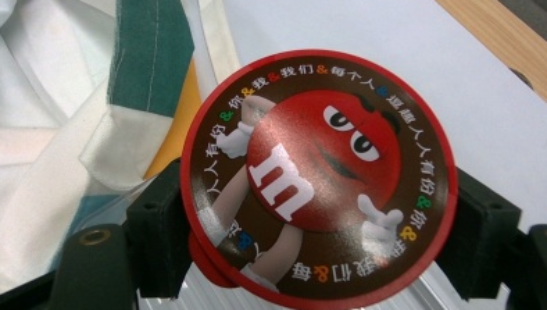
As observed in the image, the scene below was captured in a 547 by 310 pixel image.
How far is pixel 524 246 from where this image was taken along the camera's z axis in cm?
6.3

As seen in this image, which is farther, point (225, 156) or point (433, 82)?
point (433, 82)

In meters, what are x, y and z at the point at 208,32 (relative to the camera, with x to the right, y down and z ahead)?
(-0.059, -0.111, 0.274)

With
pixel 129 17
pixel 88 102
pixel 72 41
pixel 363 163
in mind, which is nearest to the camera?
pixel 363 163

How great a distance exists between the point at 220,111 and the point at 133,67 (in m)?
0.105

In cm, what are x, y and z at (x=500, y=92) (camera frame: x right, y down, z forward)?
(21.0, -5.8, 27.1)

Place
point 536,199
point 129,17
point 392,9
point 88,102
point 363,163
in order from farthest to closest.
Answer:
point 392,9 → point 536,199 → point 88,102 → point 129,17 → point 363,163

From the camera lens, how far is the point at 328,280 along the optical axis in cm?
6.6

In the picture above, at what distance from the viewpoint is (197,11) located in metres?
0.285

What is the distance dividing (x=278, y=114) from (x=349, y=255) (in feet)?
0.126

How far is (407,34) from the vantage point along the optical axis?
11.37 inches

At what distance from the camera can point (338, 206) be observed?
7.2 cm

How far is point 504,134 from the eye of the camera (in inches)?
10.06

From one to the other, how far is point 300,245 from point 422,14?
0.317 m

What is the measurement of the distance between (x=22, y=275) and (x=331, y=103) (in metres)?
0.189

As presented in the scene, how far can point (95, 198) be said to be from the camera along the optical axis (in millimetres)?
149

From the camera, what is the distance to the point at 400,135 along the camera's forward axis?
7.6 centimetres

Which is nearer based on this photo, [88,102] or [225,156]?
[225,156]

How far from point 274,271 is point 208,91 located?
212 mm

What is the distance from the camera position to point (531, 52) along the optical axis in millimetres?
314

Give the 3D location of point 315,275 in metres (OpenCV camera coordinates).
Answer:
(0.009, 0.027, 0.067)

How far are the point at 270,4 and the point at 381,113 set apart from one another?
255 mm

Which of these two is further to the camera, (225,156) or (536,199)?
(536,199)
